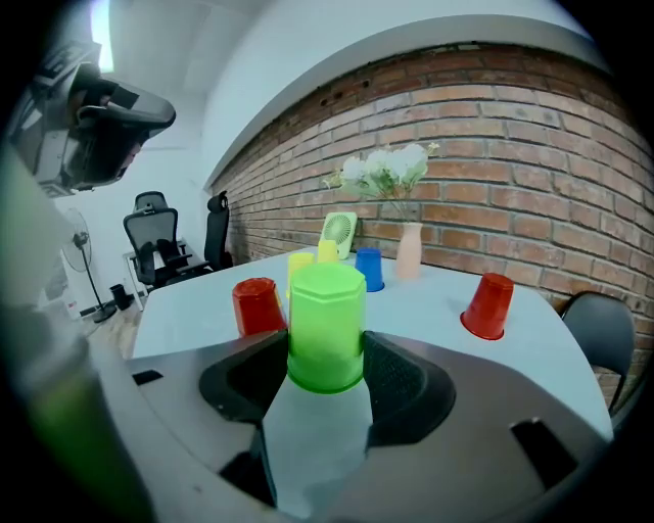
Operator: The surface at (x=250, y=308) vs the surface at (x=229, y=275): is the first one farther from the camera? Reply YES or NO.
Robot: NO
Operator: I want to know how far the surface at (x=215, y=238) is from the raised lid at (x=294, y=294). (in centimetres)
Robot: I'd need a view that shows the raised lid, and this one doesn't.
